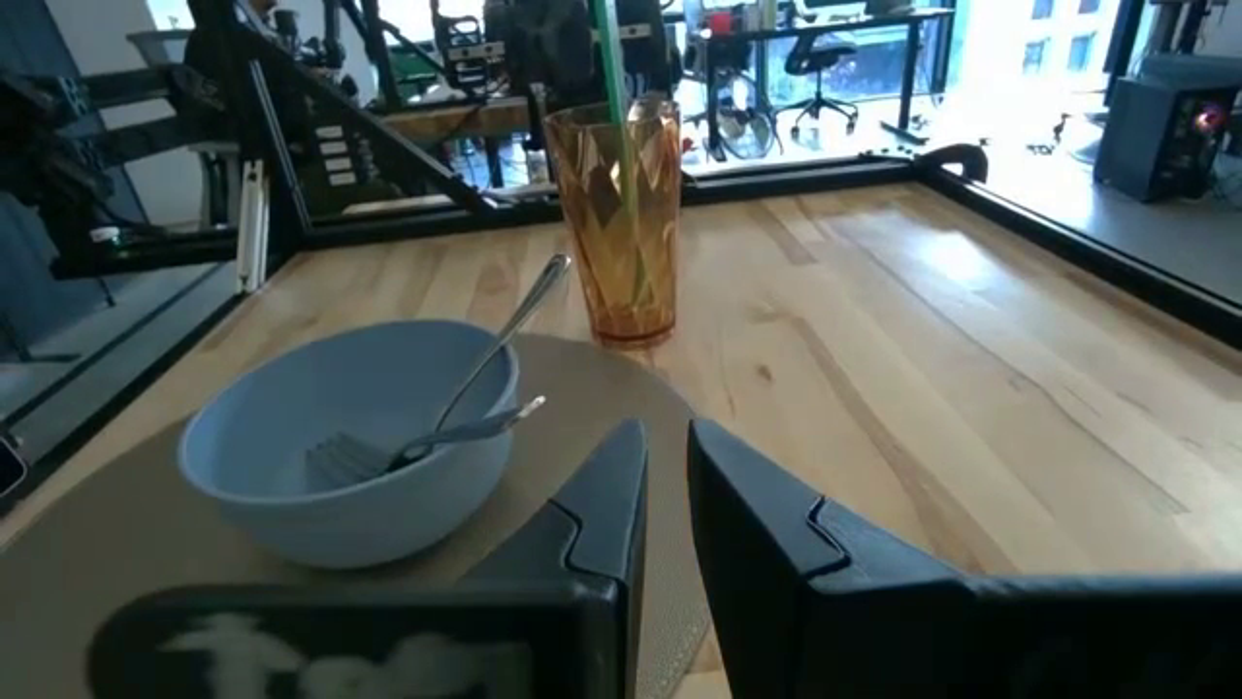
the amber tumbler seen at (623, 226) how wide Around 2.8 in across.
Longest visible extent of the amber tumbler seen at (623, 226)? Probably 6.0 in.
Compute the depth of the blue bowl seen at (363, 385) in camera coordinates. I'd estimate 14.0 in.
